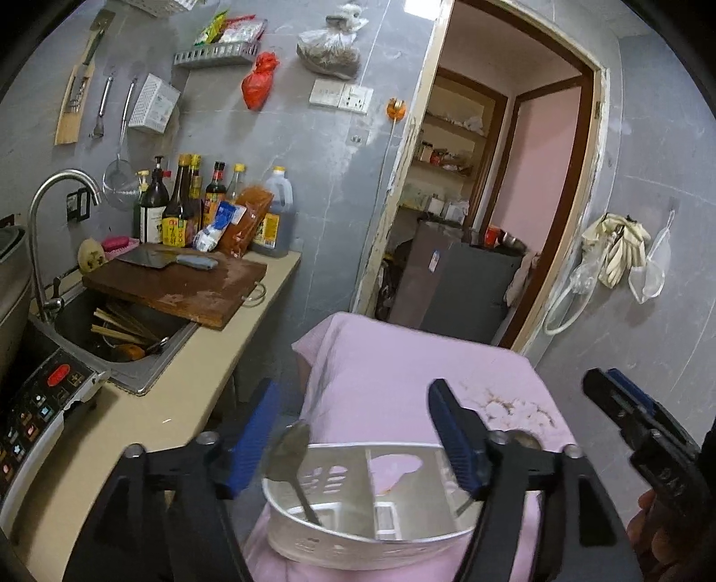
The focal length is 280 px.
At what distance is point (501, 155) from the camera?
159.8 centimetres

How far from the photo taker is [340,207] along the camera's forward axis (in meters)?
0.771

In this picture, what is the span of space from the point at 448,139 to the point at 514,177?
0.651 m

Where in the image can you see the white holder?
(372, 528)

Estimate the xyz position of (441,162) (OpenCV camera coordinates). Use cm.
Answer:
(67.4, -114.4, 181.3)

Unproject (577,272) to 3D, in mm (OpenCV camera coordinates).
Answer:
(776, -137, 715)

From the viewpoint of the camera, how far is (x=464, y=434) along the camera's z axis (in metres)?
0.076

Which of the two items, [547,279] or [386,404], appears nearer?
[386,404]

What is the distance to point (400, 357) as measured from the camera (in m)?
0.480

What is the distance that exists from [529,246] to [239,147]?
1.441 meters

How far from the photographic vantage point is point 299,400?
1.113 metres

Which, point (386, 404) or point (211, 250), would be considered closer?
point (386, 404)

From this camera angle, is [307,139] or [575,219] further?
[575,219]

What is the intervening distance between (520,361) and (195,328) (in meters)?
0.684

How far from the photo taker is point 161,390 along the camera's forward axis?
0.273 meters

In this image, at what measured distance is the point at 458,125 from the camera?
5.316 feet

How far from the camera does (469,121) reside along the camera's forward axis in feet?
5.247

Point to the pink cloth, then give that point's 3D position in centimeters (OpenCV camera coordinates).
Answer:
(389,372), at (5.9, 9.7, 43.7)

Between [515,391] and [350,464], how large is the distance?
0.450 metres
